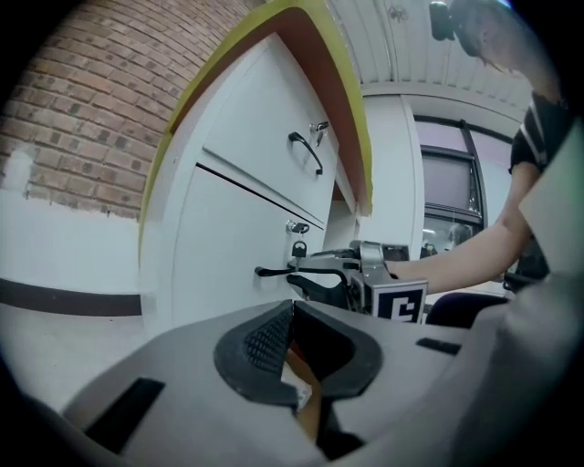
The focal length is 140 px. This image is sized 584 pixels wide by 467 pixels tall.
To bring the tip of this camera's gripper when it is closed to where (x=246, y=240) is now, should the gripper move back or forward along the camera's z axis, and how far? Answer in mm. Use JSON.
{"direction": "forward", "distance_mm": 40}

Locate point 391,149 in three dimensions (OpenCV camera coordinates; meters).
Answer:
(1.138, -0.968, 1.225)

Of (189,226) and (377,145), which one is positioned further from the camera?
(377,145)

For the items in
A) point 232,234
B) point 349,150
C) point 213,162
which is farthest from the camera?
point 349,150

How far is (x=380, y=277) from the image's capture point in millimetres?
128

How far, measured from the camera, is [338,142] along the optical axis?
357mm

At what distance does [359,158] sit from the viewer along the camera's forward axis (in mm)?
403

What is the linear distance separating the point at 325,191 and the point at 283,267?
0.668 ft

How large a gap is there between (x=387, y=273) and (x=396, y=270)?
0.019 metres

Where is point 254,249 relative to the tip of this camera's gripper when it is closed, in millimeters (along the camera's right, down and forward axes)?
(-52, -35, 51)

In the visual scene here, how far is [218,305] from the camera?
12.8 centimetres

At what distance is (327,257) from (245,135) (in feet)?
0.618

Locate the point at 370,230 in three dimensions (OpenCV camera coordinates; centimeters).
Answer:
(79.0, -3.5, 125.6)

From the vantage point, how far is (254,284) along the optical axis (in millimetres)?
170

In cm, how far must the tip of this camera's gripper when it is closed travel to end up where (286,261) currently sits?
11.7

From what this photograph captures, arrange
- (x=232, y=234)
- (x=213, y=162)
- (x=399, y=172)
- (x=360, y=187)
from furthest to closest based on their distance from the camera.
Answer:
(x=399, y=172), (x=360, y=187), (x=232, y=234), (x=213, y=162)

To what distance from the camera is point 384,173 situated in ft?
4.086

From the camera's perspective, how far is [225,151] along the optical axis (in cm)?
10.8

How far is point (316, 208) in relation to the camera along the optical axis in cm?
28.3

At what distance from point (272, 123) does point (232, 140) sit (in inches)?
2.69

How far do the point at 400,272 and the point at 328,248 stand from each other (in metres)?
0.722

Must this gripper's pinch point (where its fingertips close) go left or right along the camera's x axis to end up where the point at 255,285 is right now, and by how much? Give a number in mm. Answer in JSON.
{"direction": "left", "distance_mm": 55}

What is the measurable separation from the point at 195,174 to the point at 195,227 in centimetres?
4.3

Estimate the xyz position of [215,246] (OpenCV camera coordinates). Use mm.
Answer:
(-70, 12, 120)

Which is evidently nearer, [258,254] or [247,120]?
[247,120]

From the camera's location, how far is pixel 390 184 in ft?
3.963

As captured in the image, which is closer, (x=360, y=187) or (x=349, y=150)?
(x=349, y=150)
